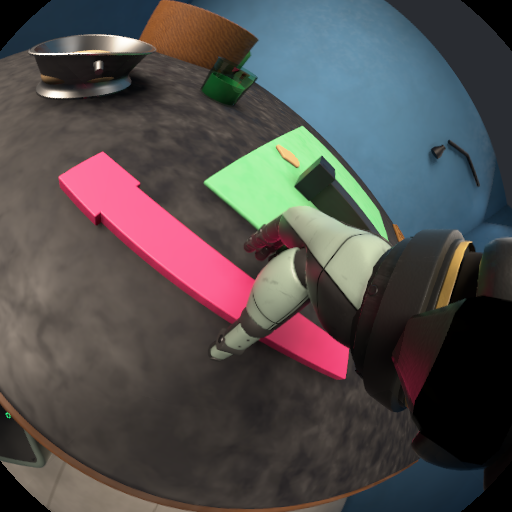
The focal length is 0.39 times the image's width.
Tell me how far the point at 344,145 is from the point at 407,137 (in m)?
0.685

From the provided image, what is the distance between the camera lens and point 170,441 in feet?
0.349

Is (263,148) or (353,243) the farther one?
(263,148)

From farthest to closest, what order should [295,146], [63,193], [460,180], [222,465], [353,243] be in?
[460,180] > [295,146] > [63,193] > [222,465] > [353,243]

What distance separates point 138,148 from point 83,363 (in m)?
0.282

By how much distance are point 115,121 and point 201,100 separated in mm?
306

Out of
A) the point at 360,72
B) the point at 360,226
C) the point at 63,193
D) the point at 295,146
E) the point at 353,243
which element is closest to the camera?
the point at 353,243

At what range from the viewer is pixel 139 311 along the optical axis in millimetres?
152

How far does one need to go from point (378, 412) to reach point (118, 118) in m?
0.773

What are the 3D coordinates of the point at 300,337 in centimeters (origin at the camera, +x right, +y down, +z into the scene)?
(5.5, 10.1, 22.6)

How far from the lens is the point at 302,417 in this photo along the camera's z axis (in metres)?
0.189

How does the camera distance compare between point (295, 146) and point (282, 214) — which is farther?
point (295, 146)

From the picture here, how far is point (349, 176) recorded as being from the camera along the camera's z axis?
1.001m

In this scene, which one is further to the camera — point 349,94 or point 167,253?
point 349,94

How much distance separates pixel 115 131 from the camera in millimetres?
213

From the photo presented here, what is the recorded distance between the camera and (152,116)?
277mm

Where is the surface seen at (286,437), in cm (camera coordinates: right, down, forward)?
(3.6, 21.7, 16.4)

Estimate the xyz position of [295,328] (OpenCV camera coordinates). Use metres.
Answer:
(0.049, 0.089, 0.229)

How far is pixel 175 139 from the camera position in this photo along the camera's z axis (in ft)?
0.933

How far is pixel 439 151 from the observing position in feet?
3.604

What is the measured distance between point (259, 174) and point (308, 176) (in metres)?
0.114

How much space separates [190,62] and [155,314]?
114.3 cm

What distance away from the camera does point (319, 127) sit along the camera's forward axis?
1583 mm
